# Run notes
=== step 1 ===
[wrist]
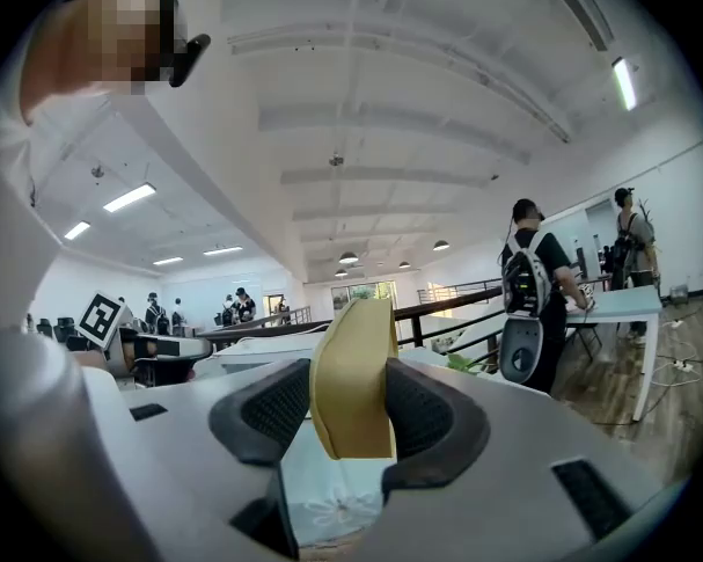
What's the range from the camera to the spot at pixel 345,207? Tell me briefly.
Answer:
4.8 m or so.
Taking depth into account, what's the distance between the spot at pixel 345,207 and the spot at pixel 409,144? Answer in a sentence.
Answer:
The distance is about 2.5 m.
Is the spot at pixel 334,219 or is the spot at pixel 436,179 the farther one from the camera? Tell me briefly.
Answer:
The spot at pixel 334,219.
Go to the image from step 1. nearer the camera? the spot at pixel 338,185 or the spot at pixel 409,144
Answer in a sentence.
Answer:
Pretty sure it's the spot at pixel 409,144.
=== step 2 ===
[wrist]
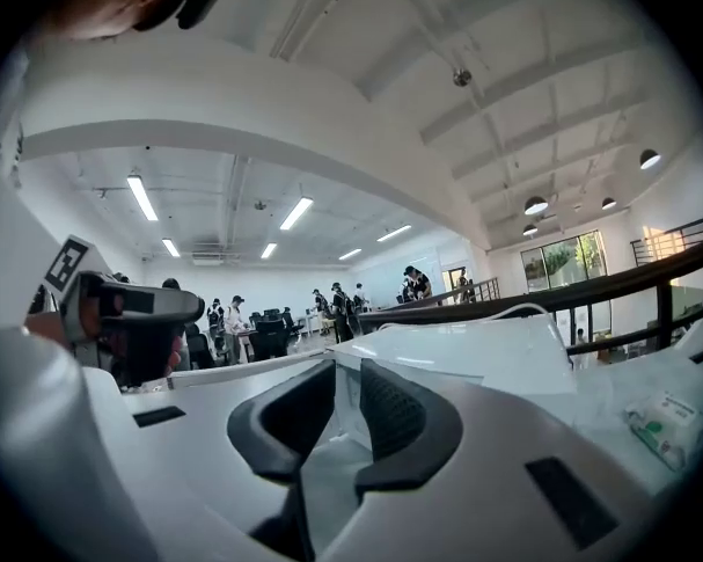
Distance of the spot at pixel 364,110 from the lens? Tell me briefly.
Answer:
Close to 1.6 m.
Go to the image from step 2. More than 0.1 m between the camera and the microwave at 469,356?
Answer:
Yep
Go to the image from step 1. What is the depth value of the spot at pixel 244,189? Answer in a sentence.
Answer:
The depth is 1.7 m.
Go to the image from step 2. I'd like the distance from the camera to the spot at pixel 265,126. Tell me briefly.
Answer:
0.8 m.
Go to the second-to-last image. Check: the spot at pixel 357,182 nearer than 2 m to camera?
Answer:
Nope
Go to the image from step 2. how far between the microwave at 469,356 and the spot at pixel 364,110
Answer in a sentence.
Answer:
The distance is about 2.6 m.
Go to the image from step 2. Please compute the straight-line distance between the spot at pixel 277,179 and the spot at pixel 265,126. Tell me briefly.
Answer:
About 2.6 m.
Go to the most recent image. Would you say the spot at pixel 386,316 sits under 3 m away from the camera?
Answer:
Yep
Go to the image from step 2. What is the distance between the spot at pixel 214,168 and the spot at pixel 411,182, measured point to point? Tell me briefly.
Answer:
Roughly 3.0 m.
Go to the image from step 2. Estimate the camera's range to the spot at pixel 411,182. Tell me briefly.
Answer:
1.9 m or so.
